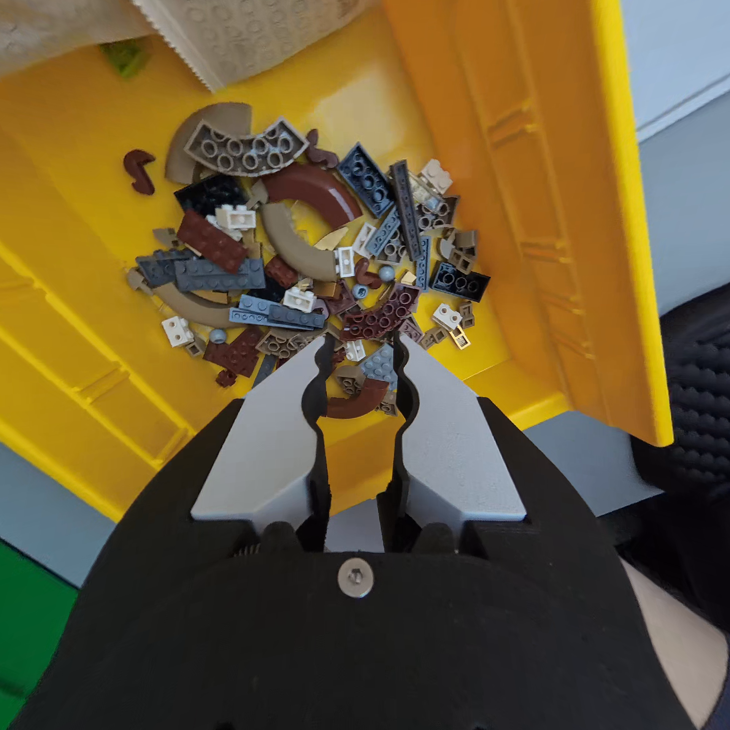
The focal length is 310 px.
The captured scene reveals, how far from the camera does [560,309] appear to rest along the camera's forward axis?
13.6 cm

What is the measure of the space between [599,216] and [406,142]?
0.352ft

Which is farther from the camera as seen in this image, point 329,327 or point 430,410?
point 329,327

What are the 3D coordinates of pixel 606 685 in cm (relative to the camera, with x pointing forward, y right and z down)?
(4.0, 3.1, 4.1)

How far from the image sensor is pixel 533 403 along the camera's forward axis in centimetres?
17.9

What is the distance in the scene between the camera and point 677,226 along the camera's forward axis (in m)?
0.186

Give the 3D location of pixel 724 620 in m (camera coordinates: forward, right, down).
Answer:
(0.280, 0.329, 0.234)

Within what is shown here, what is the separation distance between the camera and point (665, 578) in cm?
44.4

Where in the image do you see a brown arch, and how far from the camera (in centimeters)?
(355, 403), 20.4 centimeters

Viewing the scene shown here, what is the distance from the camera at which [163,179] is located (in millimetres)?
159

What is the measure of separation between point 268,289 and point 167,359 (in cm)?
7.1

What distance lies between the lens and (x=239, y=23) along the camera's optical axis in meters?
0.111

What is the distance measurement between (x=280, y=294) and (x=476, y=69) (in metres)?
0.130

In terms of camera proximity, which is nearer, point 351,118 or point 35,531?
point 351,118

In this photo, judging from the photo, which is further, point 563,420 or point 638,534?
point 638,534

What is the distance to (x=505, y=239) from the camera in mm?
146

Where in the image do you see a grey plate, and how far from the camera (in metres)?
[380,361], 0.199 metres

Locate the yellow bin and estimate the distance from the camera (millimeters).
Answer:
(513, 197), 125 millimeters

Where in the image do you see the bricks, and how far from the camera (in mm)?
(312, 253), 163 mm

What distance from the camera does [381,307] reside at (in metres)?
0.177

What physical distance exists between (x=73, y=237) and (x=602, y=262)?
0.237 meters
